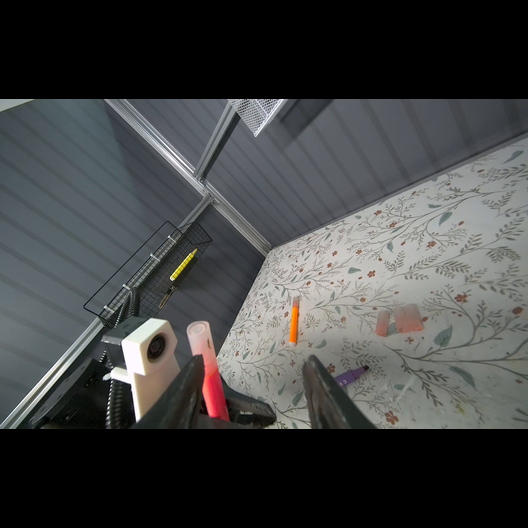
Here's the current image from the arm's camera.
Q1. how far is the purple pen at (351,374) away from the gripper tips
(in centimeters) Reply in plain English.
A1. Distance from the claw tips to the purple pen at (351,374) is estimated at 28.0 cm.

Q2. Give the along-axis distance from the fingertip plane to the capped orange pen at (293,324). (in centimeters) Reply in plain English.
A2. Depth-wise, along the approach, the capped orange pen at (293,324) lies in front of the fingers by 27.9 cm.

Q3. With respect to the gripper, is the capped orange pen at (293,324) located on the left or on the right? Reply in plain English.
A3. Relative to the end effector, the capped orange pen at (293,324) falls on the right.

